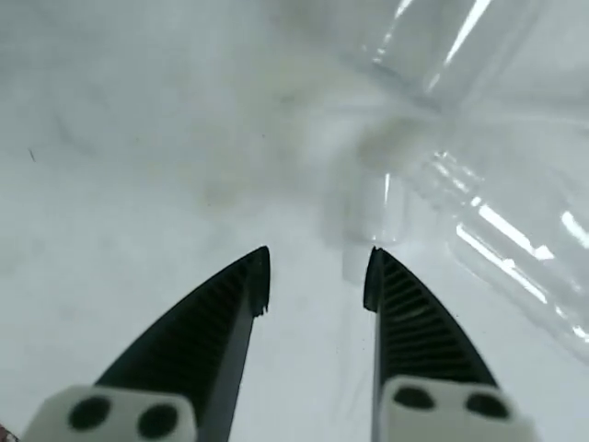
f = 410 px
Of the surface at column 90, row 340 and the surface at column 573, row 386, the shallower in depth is the surface at column 573, row 386.
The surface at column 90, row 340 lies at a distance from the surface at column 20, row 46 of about 5.6 in.
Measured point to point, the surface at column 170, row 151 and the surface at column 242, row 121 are 1.4 in apart.
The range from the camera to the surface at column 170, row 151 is 6.7 in.
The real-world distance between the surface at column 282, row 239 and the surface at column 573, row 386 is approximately 5.5 in.
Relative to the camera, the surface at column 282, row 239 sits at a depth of 7.0 in.
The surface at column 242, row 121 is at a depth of 6.3 in.
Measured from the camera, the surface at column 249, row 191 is 6.7 in away.
